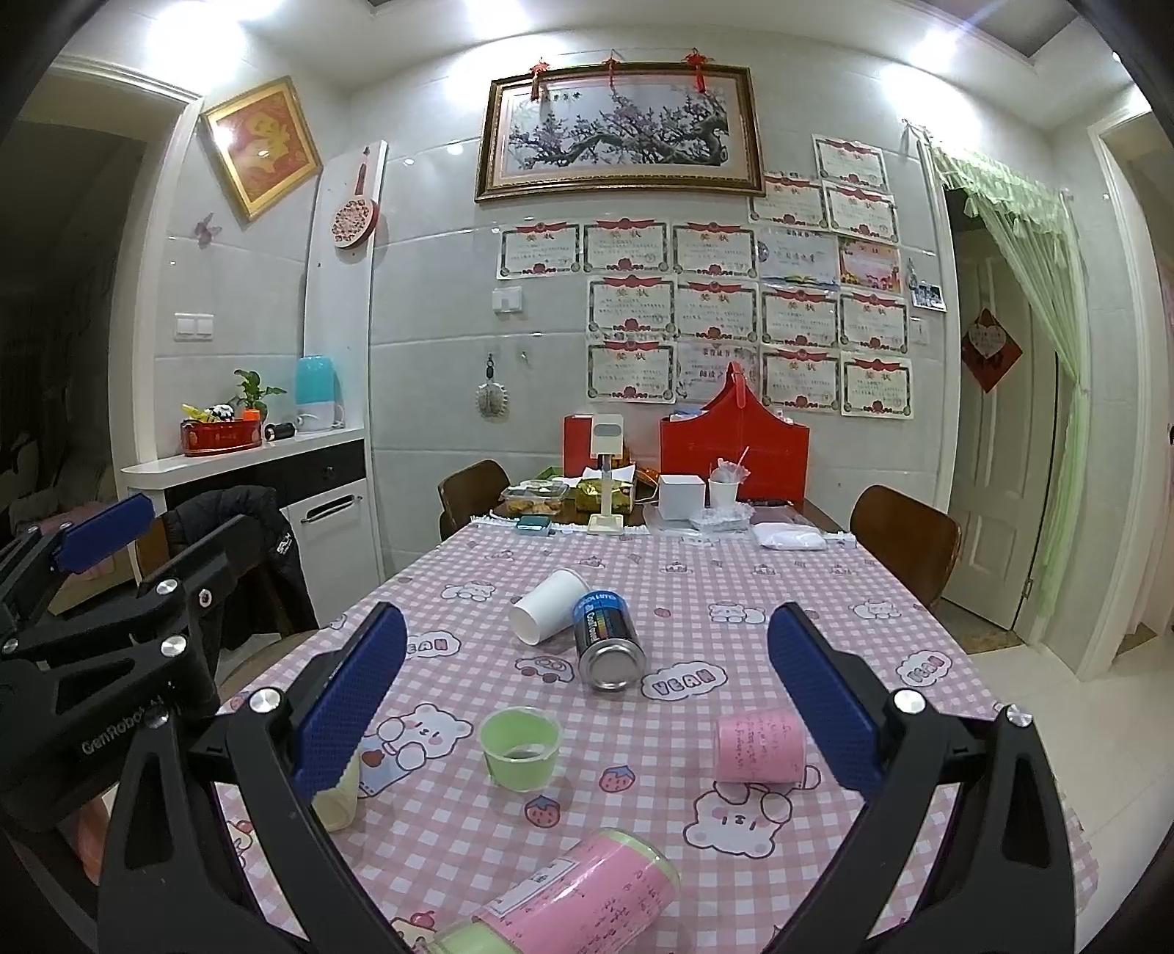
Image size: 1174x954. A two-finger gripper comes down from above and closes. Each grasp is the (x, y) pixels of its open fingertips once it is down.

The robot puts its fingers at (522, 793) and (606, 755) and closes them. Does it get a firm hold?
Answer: No

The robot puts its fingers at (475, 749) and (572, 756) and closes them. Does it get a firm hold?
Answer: Yes

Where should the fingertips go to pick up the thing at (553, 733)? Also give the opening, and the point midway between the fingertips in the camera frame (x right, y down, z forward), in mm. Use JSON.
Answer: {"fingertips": [[469, 760], [576, 753]], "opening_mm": 86, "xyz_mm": [-49, 219, 307]}

